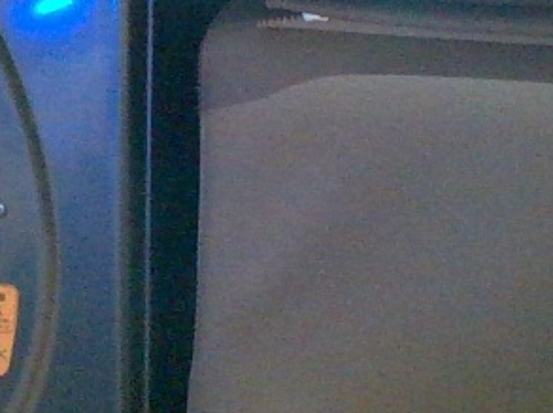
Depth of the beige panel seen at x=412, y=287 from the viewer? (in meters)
0.394 meters.
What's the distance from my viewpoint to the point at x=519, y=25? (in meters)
0.337 meters.
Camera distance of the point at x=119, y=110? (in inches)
14.8 inches.
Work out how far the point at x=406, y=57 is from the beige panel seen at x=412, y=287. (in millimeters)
118 millimeters.
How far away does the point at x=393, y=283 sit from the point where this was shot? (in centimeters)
39.5 centimeters.
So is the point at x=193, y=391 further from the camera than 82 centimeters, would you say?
No.
